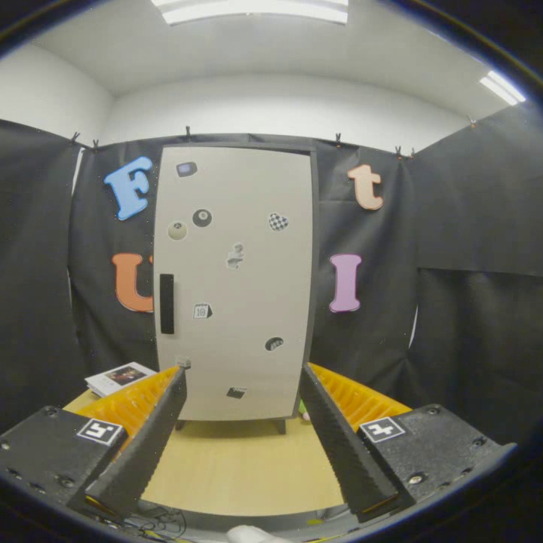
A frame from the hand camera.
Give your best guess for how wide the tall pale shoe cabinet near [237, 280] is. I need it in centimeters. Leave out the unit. 37
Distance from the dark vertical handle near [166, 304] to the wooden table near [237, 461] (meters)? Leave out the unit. 0.54
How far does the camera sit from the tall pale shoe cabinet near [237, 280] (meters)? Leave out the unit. 0.56
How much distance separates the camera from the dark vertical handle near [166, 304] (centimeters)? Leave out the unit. 56
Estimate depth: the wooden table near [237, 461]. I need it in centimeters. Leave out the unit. 51
